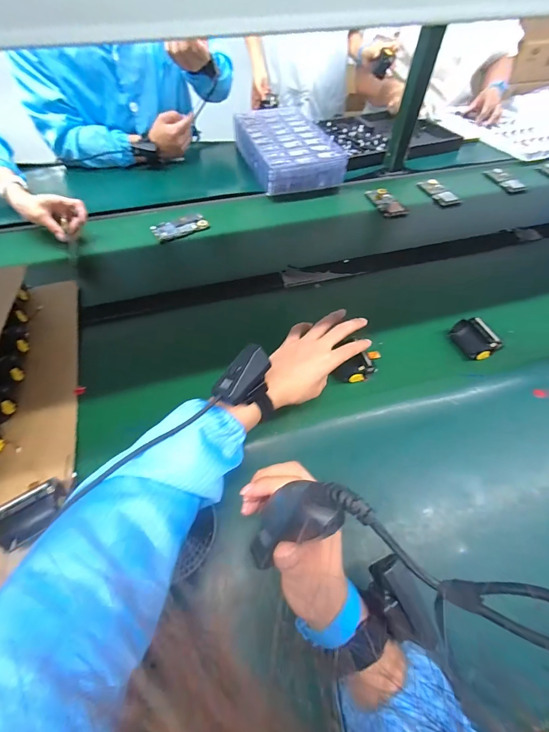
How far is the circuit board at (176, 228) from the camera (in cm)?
76.3
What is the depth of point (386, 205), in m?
0.833
